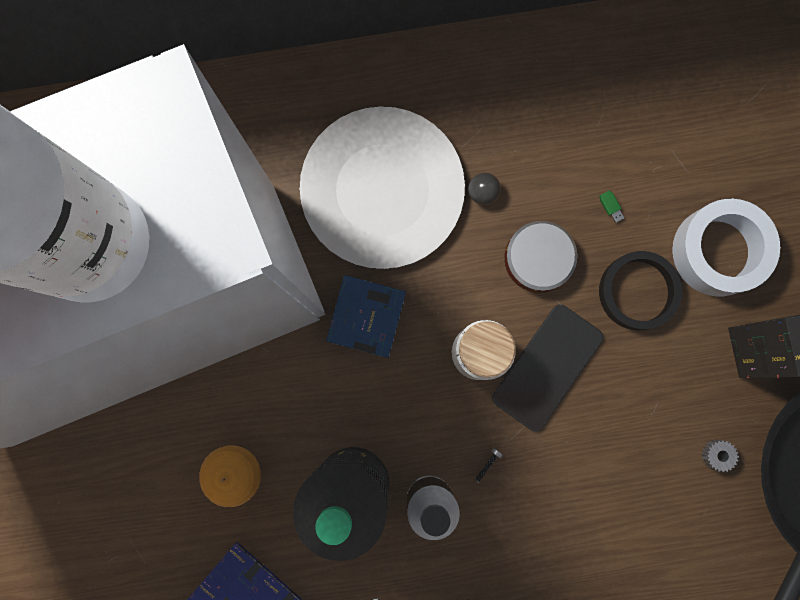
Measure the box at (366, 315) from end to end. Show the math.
Actual size ≈ 8.2 cm
Endpoints: (357, 349), (375, 283)
Size in pixels = √((375 − 357)² + (349 − 283)²) = 68 px
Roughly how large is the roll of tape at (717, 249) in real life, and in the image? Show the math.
Actual size ≈ 12.2 cm
Endpoints: (674, 261), (777, 233)
Size in pixels = √((777 − 674)² + (261 − 233)²) = 107 px
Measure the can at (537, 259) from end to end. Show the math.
Actual size ≈ 8.7 cm
Endpoints: (515, 282), (566, 231)
Size in pixels = √((566 − 515)² + (282 − 231)²) = 72 px
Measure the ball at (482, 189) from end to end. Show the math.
Actual size ≈ 3.9 cm
Endpoints: (468, 189), (500, 189)
Size in pixels = 500 − 468 = 32 px
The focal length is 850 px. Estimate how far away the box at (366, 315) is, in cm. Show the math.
Depth = focal length × actual size ÷ size in pixels = 850 × 8.2 ÷ 68 = 102.5 cm
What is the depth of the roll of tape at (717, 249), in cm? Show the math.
Depth = focal length × actual size ÷ size in pixels = 850 × 12.2 ÷ 107 = 96.9 cm
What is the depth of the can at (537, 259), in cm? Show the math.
Depth = focal length × actual size ÷ size in pixels = 850 × 8.7 ÷ 72 = 102.7 cm
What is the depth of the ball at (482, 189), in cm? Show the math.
Depth = focal length × actual size ÷ size in pixels = 850 × 3.9 ÷ 32 = 103.6 cm
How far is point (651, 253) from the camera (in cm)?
102.8
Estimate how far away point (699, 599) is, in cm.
101.1
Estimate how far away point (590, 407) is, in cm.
103.4
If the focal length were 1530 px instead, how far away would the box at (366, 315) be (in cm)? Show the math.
Depth = focal length × actual size ÷ size in pixels = 1530 × 8.2 ÷ 68 = 184.5 cm
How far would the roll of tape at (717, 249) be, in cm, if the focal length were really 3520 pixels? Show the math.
Depth = focal length × actual size ÷ size in pixels = 3520 × 12.2 ÷ 107 = 401.3 cm
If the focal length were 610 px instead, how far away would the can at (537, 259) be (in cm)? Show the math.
Depth = focal length × actual size ÷ size in pixels = 610 × 8.7 ÷ 72 = 73.7 cm
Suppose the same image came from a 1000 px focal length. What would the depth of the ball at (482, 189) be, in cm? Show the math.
Depth = focal length × actual size ÷ size in pixels = 1000 × 3.9 ÷ 32 = 121.9 cm
